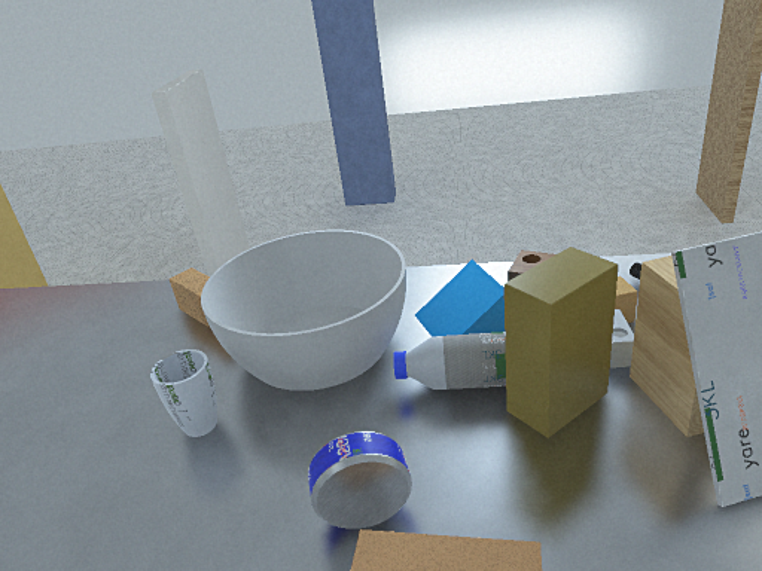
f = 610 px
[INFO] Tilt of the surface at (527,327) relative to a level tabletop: 90 degrees
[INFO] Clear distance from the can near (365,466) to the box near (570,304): 14 cm
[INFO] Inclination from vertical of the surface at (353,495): 0 degrees
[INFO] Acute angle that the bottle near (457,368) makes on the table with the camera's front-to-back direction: 82 degrees
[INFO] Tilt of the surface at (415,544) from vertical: 90 degrees
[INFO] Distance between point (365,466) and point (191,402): 22 cm
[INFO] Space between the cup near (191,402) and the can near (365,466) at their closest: 16 cm
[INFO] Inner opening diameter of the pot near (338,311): 23 cm
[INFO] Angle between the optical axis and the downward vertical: 59 degrees
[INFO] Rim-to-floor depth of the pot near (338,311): 10 cm
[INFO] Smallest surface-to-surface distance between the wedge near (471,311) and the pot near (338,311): 4 cm
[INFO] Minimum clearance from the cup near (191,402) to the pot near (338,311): 3 cm
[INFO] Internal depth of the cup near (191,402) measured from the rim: 8 cm
